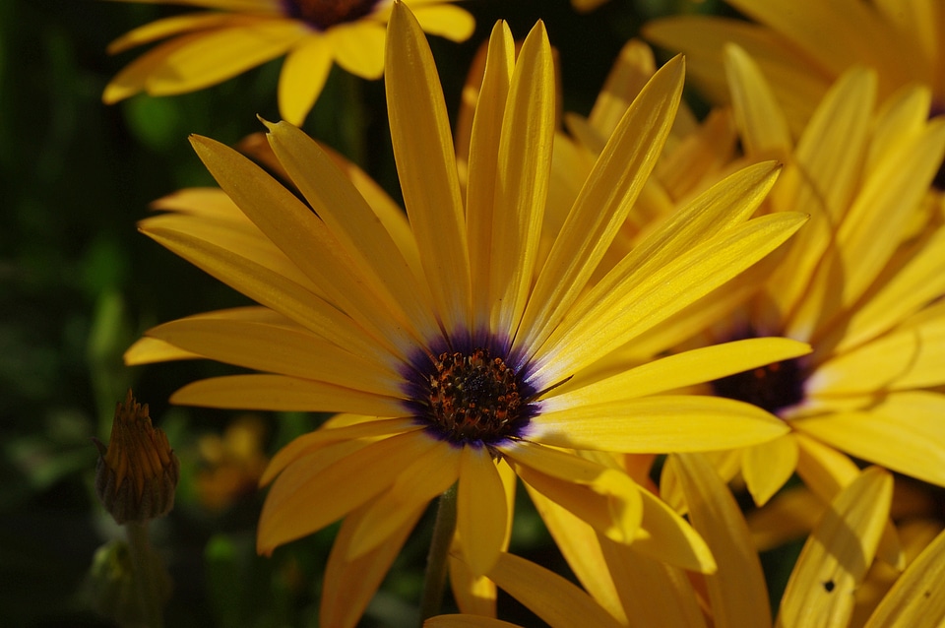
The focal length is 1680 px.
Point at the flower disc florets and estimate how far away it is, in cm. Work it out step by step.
Location: (472, 398)
Opposite edges: (411, 387), (533, 410)
Span in pixels = √((533 − 411)² + (410 − 387)²) = 124 px
True span ≈ 1.4 cm
Depth = focal length × true span / span in pixels = 1680 × 1.4 / 124 = 19.0 cm
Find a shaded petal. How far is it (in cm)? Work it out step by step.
Location: (602, 204)
Opposite edges: (526, 345), (681, 58)
Span in pixels = √((681 − 526)² + (345 − 58)²) = 326 px
True span ≈ 3.4 cm
Depth = focal length × true span / span in pixels = 1680 × 3.4 / 326 = 17.5 cm
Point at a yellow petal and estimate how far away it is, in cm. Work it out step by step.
Location: (523, 181)
Opposite edges: (505, 332), (540, 22)
Span in pixels = √((540 − 505)² + (332 − 22)²) = 312 px
True span ≈ 3.3 cm
Depth = focal length × true span / span in pixels = 1680 × 3.3 / 312 = 17.8 cm
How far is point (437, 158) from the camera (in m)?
0.175
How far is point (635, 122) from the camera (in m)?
0.168
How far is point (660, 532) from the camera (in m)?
0.152
